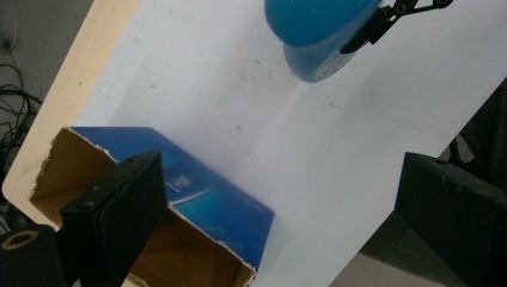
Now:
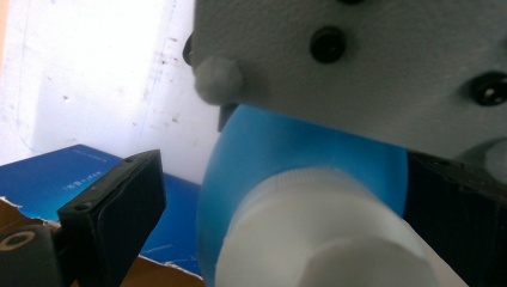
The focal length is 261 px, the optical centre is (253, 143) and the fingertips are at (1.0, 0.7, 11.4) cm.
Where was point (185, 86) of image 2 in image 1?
[257, 102]
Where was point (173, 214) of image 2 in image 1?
[219, 204]
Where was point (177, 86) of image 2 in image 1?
[249, 101]
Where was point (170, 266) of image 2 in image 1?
[222, 245]
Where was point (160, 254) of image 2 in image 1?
[215, 233]
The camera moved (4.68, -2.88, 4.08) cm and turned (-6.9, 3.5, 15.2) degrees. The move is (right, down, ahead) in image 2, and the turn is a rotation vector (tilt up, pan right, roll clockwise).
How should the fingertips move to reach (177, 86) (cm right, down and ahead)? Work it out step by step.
Match in image 1: (249, 101)
Lens distortion: small
With the camera's turn undone = (249, 101) rotated by (6.9, -3.5, -15.2) degrees = (217, 73)
Shift in x = 217 - 177 = 40 px
Pixels from centre = 217 - 253 = -36 px
Depth = (focal length × move right - pixels from centre × move ahead) / shift = (261 × 4.68 - (-36) × 4.08) / 40 = (1221.48 - (-146.88)) / 40 = 1368.36 / 40 = 34.2 cm
Right of the camera = (x - centre x) × depth / focal length = (177 - 253) × 34.2 / 261 = -10.0 cm
Down from the camera = (y - centre y) × depth / focal length = (86 - 143) × 34.2 / 261 = -7.5 cm
Offset = (right, down, depth) - fingertips = (-10.0, -7.5, 34.2) - (1.0, 0.7, 11.4) = (-11.0, -8.2, 22.8) cm
Between the fingers? no
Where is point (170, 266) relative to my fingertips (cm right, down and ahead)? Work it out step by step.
Match in image 1: (222, 245)
Lens distortion: small
With the camera's turn undone = (222, 245) rotated by (6.9, -3.5, -15.2) degrees = (230, 217)
Shift in x = 230 - 170 = 60 px
Pixels from centre = 230 - 253 = -23 px
Depth = (focal length × move right - pixels from centre × move ahead) / shift = (261 × 4.68 - (-23) × 4.08) / 60 = (1221.48 - (-93.84)) / 60 = 1315.32 / 60 = 21.9 cm
Right of the camera = (x - centre x) × depth / focal length = (170 - 253) × 21.9 / 261 = -7.0 cm
Down from the camera = (y - centre y) × depth / focal length = (266 - 143) × 21.9 / 261 = 10.3 cm
Offset = (right, down, depth) - fingertips = (-7.0, 10.3, 21.9) - (1.0, 0.7, 11.4) = (-8.0, 9.6, 10.5) cm
Between the fingers? no
